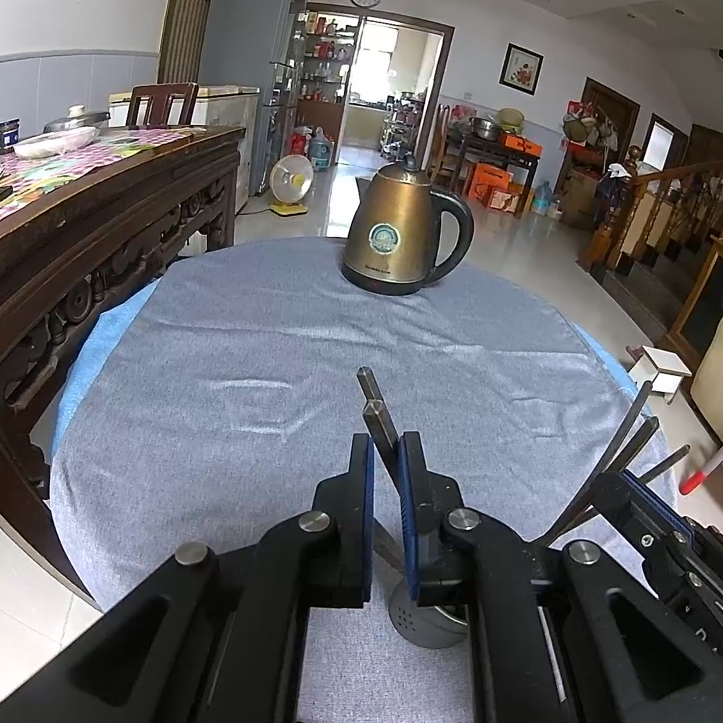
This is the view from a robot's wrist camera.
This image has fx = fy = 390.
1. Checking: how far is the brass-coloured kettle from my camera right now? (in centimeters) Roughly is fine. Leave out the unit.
63
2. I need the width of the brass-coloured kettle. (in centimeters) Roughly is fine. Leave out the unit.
21
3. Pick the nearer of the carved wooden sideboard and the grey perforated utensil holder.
grey perforated utensil holder
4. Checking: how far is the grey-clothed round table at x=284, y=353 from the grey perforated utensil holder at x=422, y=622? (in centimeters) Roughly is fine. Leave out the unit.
37
